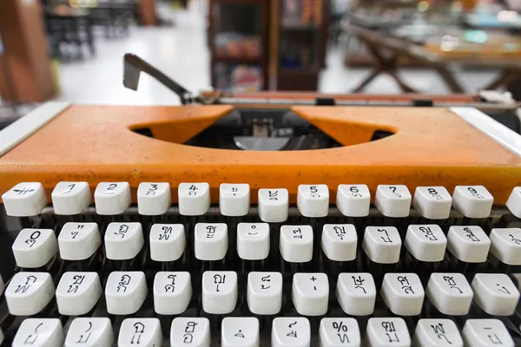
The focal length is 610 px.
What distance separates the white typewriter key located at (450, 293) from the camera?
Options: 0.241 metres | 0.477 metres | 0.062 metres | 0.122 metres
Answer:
0.241 metres
